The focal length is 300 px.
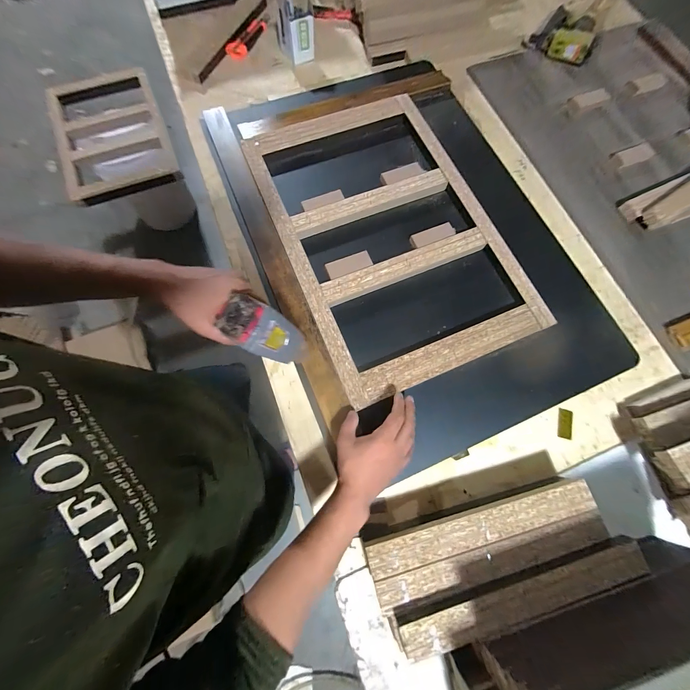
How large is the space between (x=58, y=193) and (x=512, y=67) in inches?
77.06

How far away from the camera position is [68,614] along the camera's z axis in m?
0.151

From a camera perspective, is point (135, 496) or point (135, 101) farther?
point (135, 101)

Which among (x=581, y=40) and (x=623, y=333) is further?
(x=581, y=40)

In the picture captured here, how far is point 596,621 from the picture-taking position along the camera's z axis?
0.329m

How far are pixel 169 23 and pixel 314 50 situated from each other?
371mm

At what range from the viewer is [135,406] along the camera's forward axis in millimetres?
285

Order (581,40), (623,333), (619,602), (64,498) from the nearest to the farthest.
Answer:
(64,498)
(619,602)
(623,333)
(581,40)

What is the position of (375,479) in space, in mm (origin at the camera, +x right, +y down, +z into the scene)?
(37, 165, 371)

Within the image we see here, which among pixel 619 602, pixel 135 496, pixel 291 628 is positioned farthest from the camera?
pixel 619 602

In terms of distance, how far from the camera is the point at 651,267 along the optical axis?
1.921 ft

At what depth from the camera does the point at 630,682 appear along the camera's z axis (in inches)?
10.20

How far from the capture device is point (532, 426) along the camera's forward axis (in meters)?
0.493

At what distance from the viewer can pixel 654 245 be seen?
0.582m

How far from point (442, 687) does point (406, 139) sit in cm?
90.8

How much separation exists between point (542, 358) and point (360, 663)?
1.745 feet

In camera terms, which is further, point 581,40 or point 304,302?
point 581,40

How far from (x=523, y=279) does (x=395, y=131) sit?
400 millimetres

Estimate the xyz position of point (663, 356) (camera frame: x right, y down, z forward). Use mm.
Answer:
(566, 20, 539)

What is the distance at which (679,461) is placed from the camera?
16.11 inches

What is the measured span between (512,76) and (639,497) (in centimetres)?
89.6

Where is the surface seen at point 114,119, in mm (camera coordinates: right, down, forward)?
(-886, -867, 1169)

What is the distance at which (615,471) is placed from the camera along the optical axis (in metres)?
0.483
